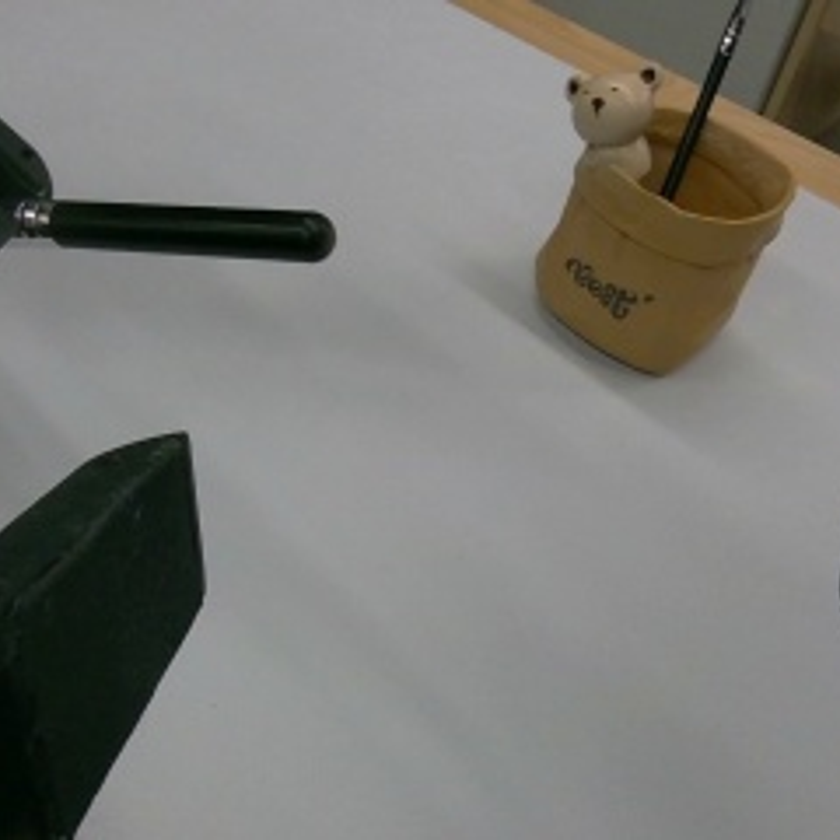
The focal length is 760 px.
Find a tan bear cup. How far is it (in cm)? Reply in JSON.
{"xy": [649, 260], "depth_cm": 27.2}
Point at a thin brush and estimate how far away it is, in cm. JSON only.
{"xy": [726, 50], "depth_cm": 28.7}
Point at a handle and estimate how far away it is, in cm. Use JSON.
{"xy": [204, 232], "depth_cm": 18.0}
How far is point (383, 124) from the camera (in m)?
0.417
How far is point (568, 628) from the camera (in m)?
0.236
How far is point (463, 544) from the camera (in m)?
0.252
